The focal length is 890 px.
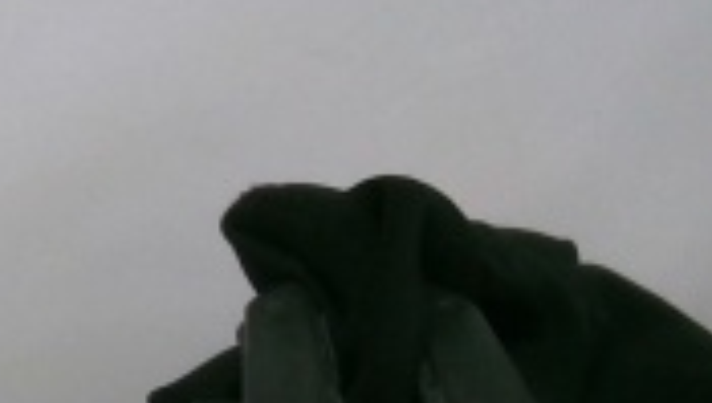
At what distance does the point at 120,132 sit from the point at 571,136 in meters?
0.142

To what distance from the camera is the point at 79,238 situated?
0.807 ft

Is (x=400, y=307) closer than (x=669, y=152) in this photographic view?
Yes

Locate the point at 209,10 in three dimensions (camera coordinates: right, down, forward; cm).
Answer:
(-5.3, -6.7, 31.7)

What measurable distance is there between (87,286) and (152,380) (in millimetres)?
36

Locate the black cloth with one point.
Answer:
(376,225)

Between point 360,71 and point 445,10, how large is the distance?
46 mm

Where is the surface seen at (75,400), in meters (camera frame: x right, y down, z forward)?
(-0.071, 0.050, 0.213)

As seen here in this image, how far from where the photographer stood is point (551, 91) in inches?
11.96

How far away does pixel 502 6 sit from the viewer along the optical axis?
332mm

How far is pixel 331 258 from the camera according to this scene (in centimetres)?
12.7

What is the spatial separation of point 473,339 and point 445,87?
21.1 centimetres

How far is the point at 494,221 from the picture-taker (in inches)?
10.41

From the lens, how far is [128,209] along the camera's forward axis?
254 millimetres

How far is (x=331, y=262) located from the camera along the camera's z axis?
0.126 meters

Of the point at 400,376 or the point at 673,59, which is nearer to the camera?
the point at 400,376

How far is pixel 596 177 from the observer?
0.280 metres

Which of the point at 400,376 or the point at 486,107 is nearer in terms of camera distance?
the point at 400,376
